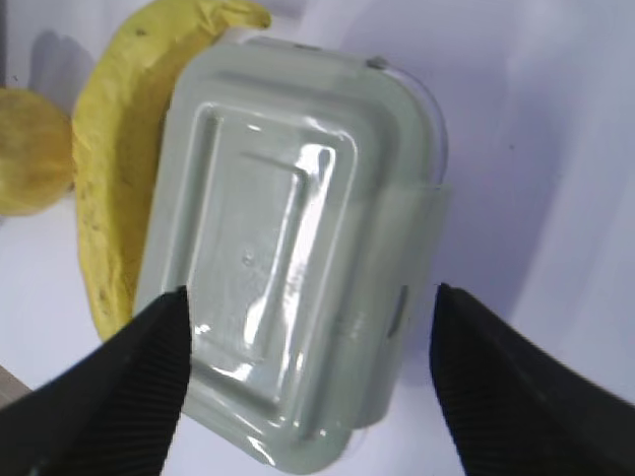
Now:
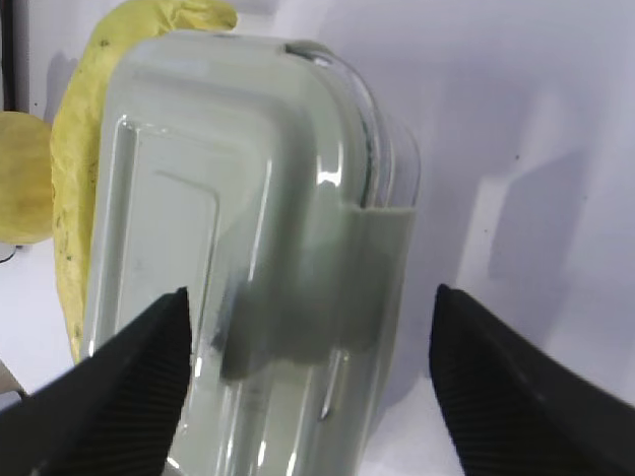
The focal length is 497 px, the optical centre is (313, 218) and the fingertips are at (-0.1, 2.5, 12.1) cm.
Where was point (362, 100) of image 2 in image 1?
[429, 105]
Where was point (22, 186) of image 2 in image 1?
[35, 160]
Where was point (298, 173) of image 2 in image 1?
[384, 159]
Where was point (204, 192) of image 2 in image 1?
[291, 172]
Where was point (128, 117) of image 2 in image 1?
[213, 107]
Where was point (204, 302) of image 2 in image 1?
[287, 259]
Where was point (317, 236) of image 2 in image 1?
[395, 209]
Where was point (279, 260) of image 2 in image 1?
[362, 228]
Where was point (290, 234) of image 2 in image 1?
[372, 207]
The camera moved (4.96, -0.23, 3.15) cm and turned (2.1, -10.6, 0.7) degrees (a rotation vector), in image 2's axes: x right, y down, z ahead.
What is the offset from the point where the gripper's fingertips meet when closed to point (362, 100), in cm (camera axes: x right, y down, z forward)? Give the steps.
Match in image 1: (429, 105)
Lens distortion: small
With the camera's turn undone = (429, 105) rotated by (-2.1, 10.6, -0.7) degrees = (529, 115)
Parallax in x = 529 - 362 = 167 px
Pixels from centre = 529 - 313 = 216 px
Depth = (focal length * move right - pixels from centre * move ahead) / parallax = (497 * 4.96 - 216 * 3.15) / 167 = (2465.12 - 680.4) / 167 = 1784.72 / 167 = 10.7 cm
Right of the camera = (x - centre x) * depth / focal length = (362 - 313) * 10.7 / 497 = 1.1 cm
Down from the camera = (y - centre y) * depth / focal length = (100 - 218) * 10.7 / 497 = -2.5 cm
From the fingertips = (right, down, depth) - fingertips = (1.1, -2.5, 10.7) - (-0.1, 2.5, 12.1) = (1.2, -5.0, -1.4) cm
Between the fingers? no
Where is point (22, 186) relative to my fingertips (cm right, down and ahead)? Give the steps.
Match in image 1: (35, 160)
Lens distortion: small
With the camera's turn undone = (35, 160) rotated by (-2.1, 10.6, -0.7) degrees = (146, 185)
Parallax in x = 146 - 22 = 124 px
Pixels from centre = 146 - 313 = -167 px
Depth = (focal length * move right - pixels from centre * move ahead) / parallax = (497 * 4.96 - (-167) * 3.15) / 124 = (2465.12 - (-526.05)) / 124 = 2991.17 / 124 = 24.1 cm
Right of the camera ≈ -13.9 cm
Down from the camera ≈ -1.5 cm
From the fingertips = (right, down, depth) - fingertips = (-13.9, -1.5, 24.1) - (-0.1, 2.5, 12.1) = (-13.8, -4.0, 12.0) cm
Between the fingers? no
